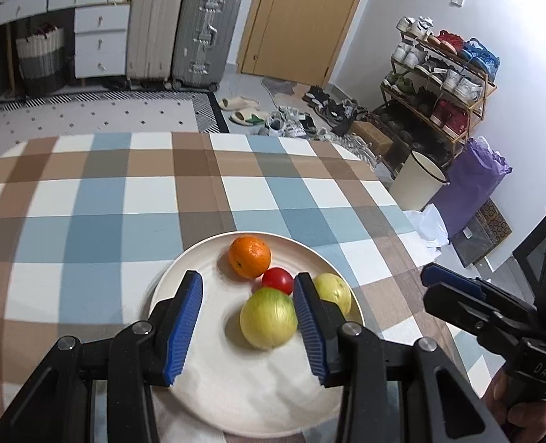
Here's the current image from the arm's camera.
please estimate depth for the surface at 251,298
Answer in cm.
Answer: Depth: 20.7 centimeters.
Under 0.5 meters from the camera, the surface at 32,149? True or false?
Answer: true
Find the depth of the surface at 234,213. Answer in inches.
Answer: 12.5 inches from the camera.
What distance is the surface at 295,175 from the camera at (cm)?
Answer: Somewhere near 41.2 centimeters.
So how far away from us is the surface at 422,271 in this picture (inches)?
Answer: That's 6.9 inches.
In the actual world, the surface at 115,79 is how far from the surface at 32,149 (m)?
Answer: Close to 1.451 meters.
